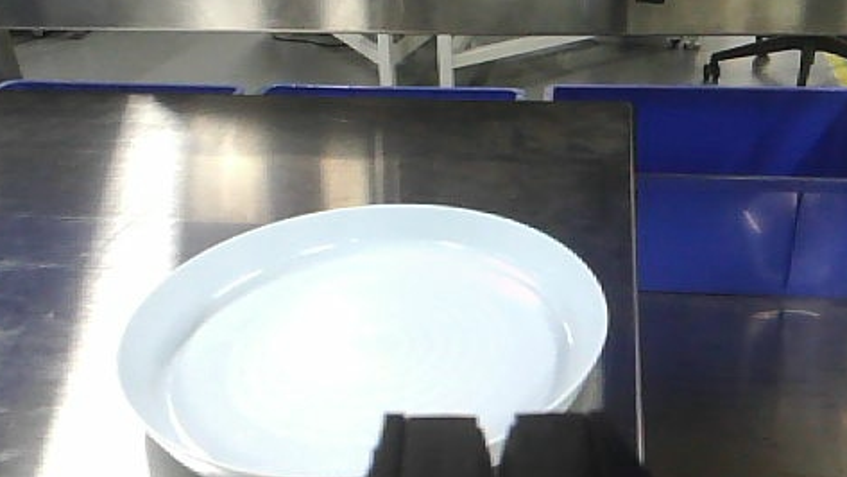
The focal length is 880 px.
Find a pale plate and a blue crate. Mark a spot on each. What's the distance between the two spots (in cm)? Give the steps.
Pale plate: pixel (265, 363), depth ≈ 34.6 cm
Blue crate: pixel (774, 192), depth ≈ 101.9 cm
Gap across the image ≈ 42.5 cm
Depth gap = 101.9 - 34.6 = 67.3 cm
Straight-line distance = √(gap across the image² + depth gap²) = √(42.5² + 67.3²) = 79.6 cm
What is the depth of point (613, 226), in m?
0.439
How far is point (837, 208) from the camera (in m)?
1.004
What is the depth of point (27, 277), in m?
0.416
